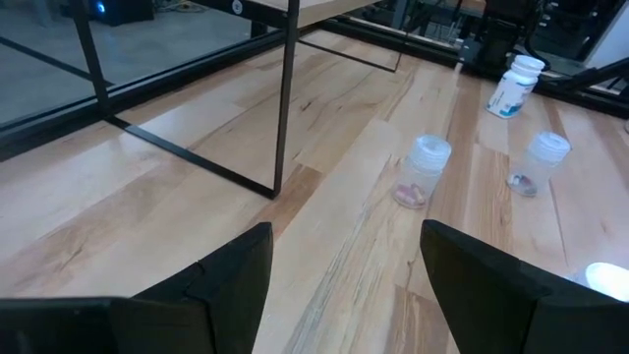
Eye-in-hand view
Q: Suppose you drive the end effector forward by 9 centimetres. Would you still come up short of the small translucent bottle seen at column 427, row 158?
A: yes
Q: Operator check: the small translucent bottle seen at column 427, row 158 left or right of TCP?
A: right
